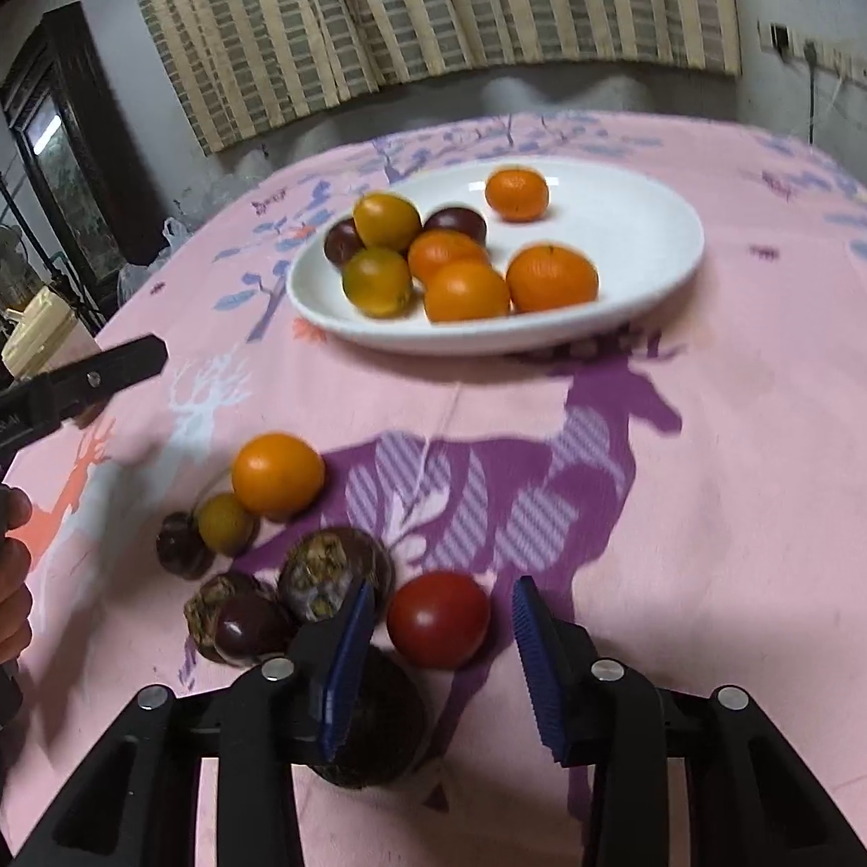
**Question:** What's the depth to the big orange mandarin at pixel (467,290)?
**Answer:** 16.8 centimetres

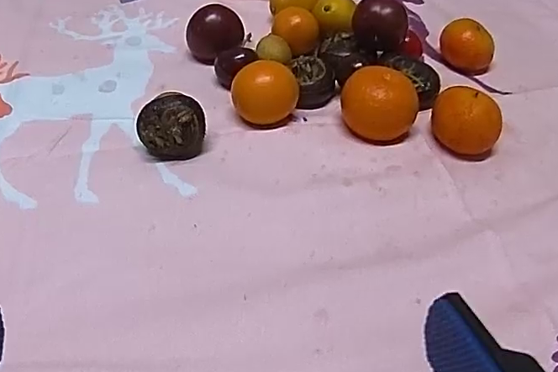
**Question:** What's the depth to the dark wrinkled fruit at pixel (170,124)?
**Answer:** 27.3 centimetres

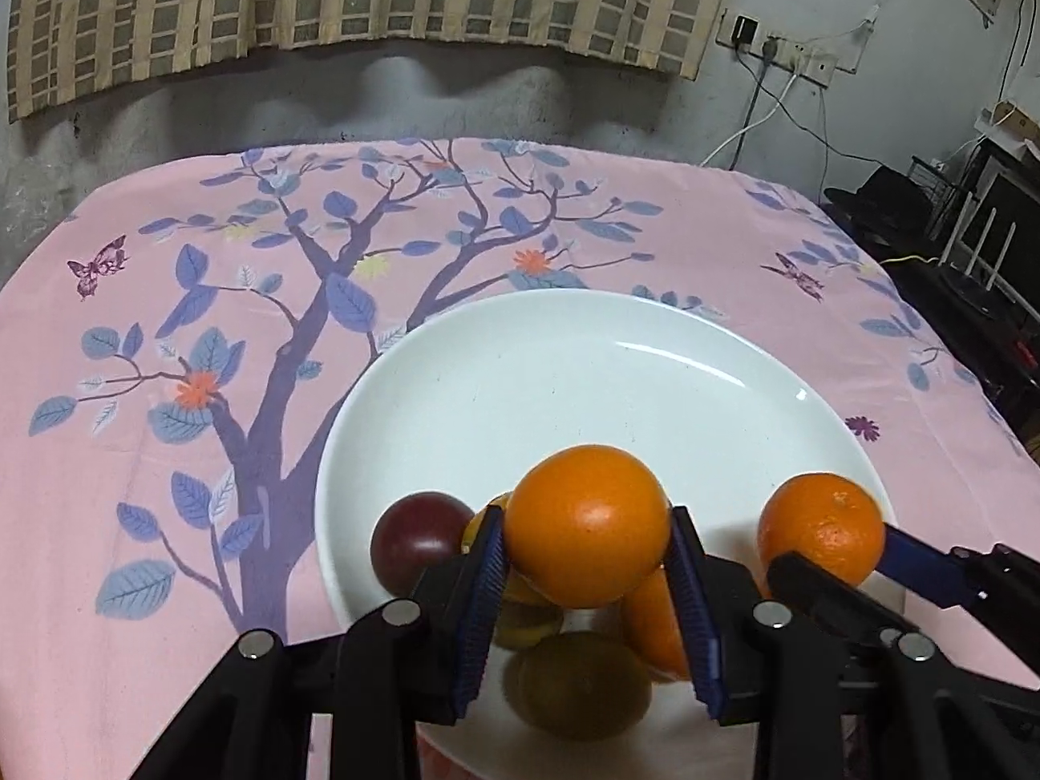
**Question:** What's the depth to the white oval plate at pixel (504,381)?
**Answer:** 24.2 centimetres

